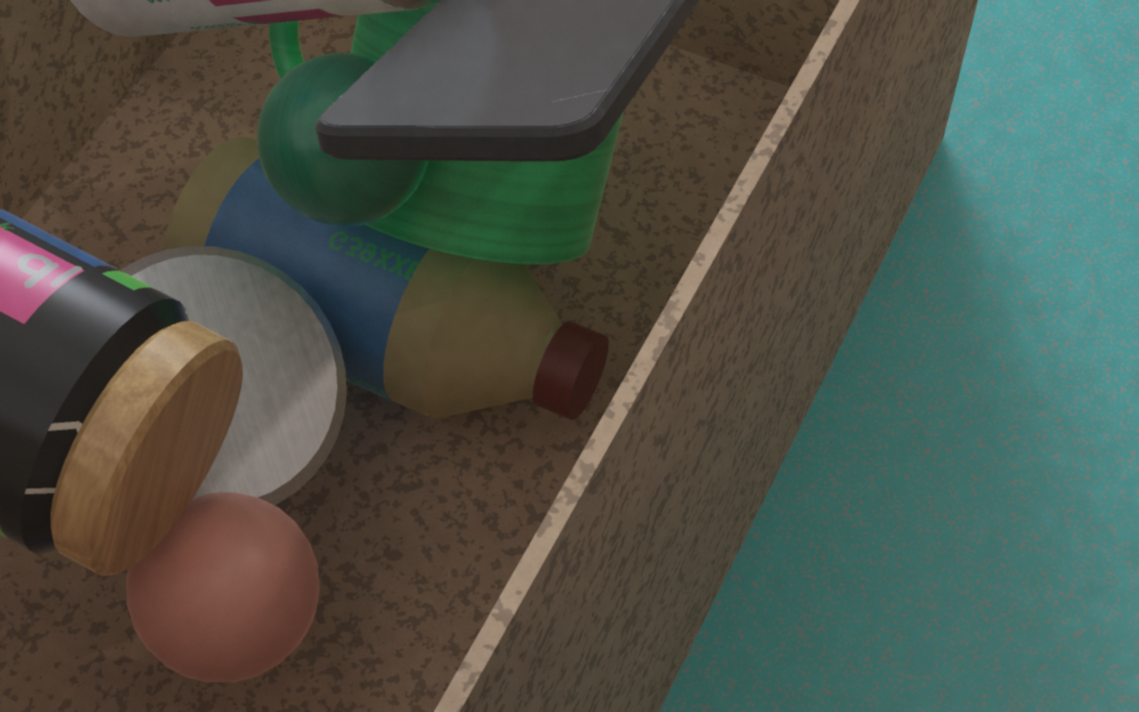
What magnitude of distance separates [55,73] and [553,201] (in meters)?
0.214

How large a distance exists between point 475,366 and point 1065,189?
246 millimetres

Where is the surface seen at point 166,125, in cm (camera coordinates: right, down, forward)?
(-15.7, -9.0, 65.9)

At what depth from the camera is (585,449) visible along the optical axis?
1.070 ft

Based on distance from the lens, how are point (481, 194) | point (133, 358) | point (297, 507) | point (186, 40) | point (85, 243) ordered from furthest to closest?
point (186, 40)
point (85, 243)
point (297, 507)
point (481, 194)
point (133, 358)

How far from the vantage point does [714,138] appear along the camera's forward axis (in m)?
0.650

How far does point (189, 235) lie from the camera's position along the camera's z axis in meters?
0.558

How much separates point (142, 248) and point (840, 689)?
11.74 inches

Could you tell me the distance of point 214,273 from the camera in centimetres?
51.4

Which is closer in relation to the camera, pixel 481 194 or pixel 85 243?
pixel 481 194

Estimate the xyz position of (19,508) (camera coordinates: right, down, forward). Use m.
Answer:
(-0.134, 0.037, 0.413)

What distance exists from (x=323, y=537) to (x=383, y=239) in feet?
0.330

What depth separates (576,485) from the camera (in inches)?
12.67

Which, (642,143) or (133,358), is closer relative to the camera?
(133,358)

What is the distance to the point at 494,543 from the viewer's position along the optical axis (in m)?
0.557

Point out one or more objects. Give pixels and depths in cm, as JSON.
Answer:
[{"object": "jar", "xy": [100, 403], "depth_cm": 40.8}]

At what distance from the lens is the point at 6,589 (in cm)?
55.2

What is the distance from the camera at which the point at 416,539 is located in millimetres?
559
